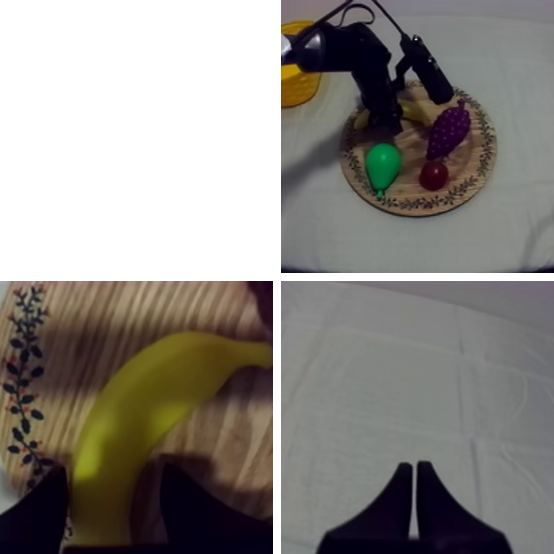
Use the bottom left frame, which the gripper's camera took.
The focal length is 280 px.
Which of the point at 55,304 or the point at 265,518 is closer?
the point at 55,304

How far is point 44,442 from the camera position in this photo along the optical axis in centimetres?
15.1

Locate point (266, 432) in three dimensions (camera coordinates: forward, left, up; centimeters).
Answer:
(14.6, -7.3, -0.9)

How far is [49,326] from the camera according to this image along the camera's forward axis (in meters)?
0.134

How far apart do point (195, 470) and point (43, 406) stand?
92 mm

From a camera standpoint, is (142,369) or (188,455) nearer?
(142,369)

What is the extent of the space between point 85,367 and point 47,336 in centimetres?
2.6

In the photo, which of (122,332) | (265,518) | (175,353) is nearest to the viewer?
(175,353)

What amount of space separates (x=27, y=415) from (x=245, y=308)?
0.431 feet

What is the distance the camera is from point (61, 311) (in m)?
0.132

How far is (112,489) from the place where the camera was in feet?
0.423

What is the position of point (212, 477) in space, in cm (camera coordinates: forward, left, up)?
(15.6, -4.4, -3.4)

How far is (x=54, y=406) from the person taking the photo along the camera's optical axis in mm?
146

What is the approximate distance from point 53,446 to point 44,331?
0.208 ft

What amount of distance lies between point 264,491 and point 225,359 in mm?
87

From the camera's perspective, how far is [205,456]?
154mm

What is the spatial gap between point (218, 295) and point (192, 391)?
56 millimetres

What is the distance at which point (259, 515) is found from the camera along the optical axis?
0.521ft

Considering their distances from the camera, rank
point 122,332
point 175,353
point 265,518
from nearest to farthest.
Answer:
point 175,353 < point 122,332 < point 265,518

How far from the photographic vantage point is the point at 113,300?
132 mm

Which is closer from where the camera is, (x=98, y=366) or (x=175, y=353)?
(x=175, y=353)

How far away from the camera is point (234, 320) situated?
0.437 feet

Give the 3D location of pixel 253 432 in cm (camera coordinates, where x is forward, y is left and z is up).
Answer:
(14.7, -6.5, -0.8)
